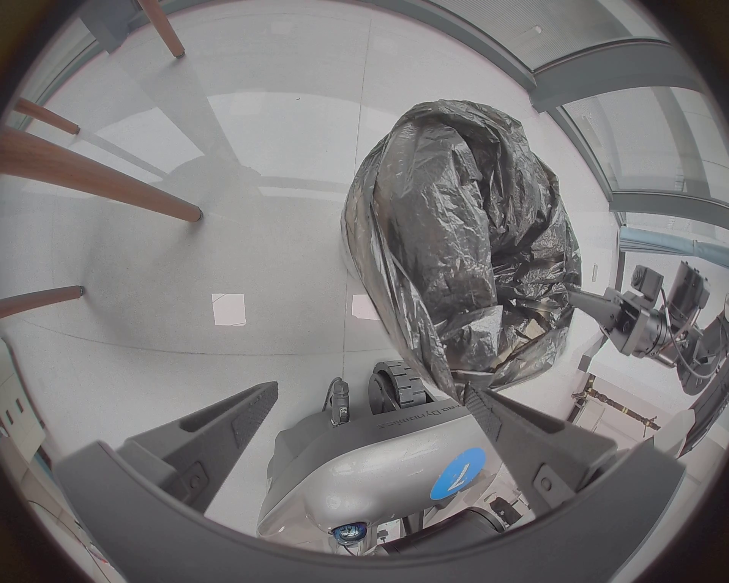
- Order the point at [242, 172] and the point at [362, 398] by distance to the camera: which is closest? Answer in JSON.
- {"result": "point at [242, 172]"}
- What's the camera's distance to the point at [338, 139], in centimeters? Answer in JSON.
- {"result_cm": 29.2}
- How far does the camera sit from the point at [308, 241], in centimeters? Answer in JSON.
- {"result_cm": 32.0}
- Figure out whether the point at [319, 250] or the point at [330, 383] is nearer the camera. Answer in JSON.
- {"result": "point at [319, 250]"}
